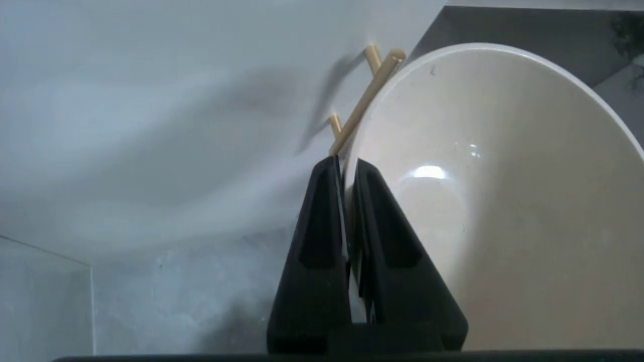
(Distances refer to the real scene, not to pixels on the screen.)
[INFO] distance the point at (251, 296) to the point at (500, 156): 0.71 m
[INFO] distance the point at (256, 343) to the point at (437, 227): 0.70 m
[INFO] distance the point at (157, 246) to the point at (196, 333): 0.24 m
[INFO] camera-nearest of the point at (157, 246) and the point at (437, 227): The point at (437, 227)
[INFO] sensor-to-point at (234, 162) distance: 0.34 m
